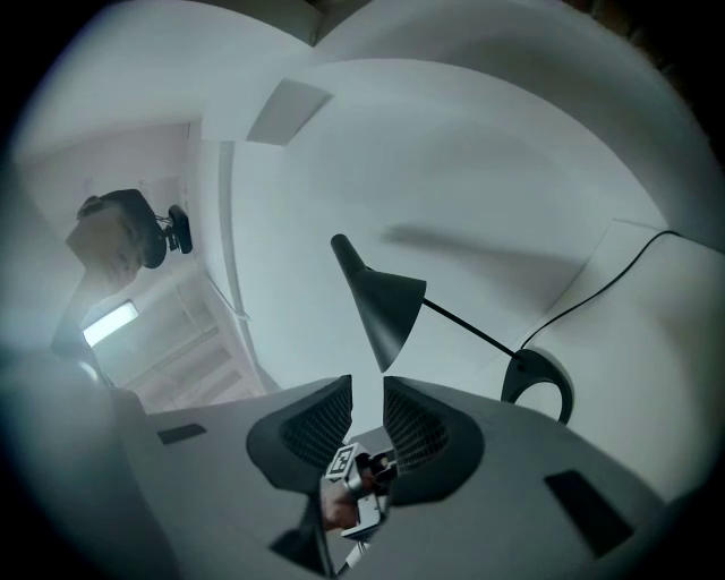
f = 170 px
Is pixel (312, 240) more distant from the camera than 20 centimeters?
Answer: yes
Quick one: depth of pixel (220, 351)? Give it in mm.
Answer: 2571
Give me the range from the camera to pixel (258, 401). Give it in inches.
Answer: 2.6
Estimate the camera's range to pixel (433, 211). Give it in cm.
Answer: 31.9
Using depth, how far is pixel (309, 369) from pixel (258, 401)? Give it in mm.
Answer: 1026
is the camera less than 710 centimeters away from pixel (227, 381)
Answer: yes
